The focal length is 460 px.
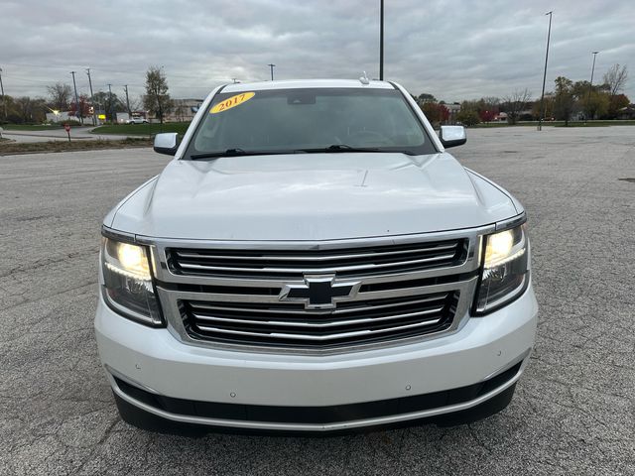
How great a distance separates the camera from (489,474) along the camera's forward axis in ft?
6.75

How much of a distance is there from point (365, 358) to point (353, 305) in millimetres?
203

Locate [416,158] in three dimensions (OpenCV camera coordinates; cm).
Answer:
(62, -50, 290)

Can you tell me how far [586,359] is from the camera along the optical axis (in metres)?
2.98

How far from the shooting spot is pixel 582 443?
223 centimetres

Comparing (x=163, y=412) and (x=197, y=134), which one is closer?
(x=163, y=412)

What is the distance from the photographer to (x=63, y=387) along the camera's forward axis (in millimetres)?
2785

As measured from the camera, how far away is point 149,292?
6.10 feet

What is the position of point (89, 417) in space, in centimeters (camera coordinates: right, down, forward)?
(-123, 98, 250)

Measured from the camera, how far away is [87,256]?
5344 mm

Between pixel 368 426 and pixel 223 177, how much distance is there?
1414 mm

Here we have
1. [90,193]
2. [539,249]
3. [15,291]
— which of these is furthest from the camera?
[90,193]

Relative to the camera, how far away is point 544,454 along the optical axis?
7.12 feet

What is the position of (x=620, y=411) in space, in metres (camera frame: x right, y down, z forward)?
(1.62, 0.93, 2.47)

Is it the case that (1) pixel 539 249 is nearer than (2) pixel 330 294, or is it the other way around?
(2) pixel 330 294

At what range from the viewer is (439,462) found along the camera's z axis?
6.98 ft

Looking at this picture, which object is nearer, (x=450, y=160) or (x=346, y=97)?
(x=450, y=160)

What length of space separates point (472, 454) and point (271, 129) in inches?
94.3

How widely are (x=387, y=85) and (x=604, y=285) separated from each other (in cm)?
268

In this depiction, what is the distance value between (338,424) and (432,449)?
69 centimetres

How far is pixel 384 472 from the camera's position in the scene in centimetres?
208

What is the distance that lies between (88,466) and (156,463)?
12.4 inches

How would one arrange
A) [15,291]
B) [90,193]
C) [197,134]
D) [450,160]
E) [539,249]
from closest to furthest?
1. [450,160]
2. [197,134]
3. [15,291]
4. [539,249]
5. [90,193]
